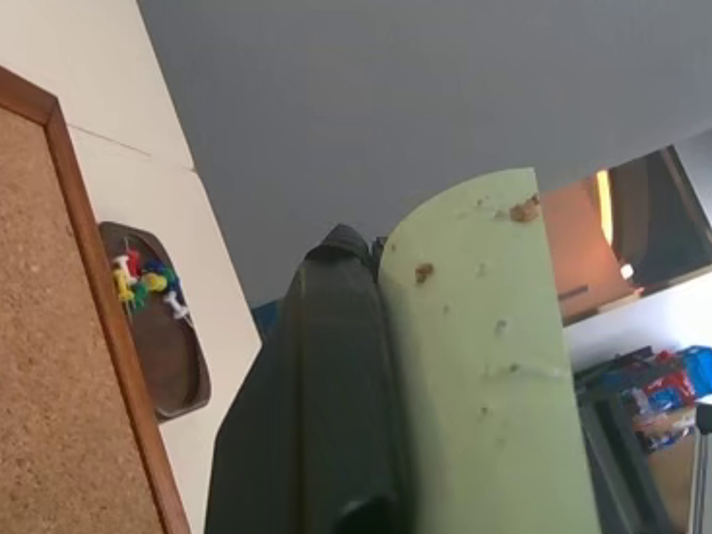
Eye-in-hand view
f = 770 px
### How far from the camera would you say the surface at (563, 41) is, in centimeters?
70 cm

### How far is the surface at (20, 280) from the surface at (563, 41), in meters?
0.59 m

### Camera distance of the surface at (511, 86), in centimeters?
71 cm

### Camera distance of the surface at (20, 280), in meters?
0.25 m

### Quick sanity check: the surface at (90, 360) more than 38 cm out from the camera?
no

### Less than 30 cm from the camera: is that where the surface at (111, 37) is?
no

